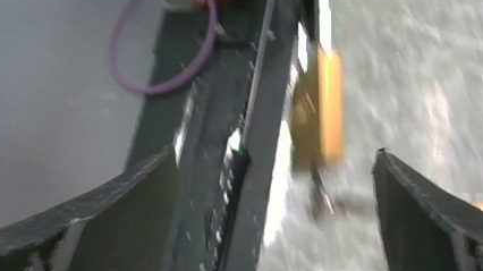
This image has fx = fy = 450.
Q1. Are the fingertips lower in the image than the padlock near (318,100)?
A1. Yes.

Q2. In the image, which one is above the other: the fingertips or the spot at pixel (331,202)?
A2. The fingertips.

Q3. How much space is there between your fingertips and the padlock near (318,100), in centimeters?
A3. Around 3.8 centimetres.

